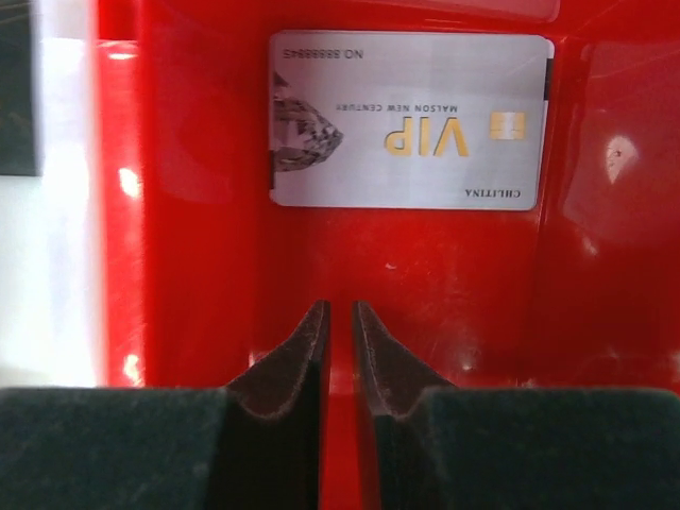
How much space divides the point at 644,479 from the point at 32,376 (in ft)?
0.677

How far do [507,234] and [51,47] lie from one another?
16.1 centimetres

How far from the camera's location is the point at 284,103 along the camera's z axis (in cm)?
15.0

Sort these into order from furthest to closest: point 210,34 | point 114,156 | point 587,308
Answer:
point 587,308 → point 210,34 → point 114,156

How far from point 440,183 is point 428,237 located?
19mm

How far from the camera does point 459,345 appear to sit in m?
0.164

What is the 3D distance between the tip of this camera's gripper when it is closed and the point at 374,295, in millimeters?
17

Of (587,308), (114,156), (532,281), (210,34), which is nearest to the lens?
(114,156)

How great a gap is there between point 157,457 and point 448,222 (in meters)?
0.138

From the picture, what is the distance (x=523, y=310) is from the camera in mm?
161

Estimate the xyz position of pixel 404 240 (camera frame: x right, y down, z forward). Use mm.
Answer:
(22, -5, 158)

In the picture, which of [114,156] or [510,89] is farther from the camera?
[510,89]

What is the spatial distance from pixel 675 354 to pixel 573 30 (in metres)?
0.099

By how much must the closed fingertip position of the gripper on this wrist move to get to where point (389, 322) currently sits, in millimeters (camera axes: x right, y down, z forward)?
(17, 6, 13)

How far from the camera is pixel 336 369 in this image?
0.544 ft

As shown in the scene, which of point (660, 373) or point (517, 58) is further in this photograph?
point (517, 58)

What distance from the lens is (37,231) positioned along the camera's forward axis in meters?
0.167

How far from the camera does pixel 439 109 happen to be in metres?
0.151

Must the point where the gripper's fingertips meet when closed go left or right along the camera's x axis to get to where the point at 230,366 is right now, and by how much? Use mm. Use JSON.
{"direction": "left", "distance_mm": 35}

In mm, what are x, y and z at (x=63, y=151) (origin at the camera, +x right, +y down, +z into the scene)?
(-94, -35, 157)

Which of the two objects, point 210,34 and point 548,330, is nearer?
point 210,34

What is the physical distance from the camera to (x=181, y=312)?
113 millimetres

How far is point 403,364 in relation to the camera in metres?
0.091

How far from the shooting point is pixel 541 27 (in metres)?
0.142

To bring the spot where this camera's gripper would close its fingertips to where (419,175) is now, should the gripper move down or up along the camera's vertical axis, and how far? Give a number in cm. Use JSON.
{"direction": "up", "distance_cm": 4.4}

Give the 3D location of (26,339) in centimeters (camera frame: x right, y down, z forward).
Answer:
(-12.0, 3.2, 17.5)

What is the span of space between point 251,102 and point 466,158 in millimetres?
71
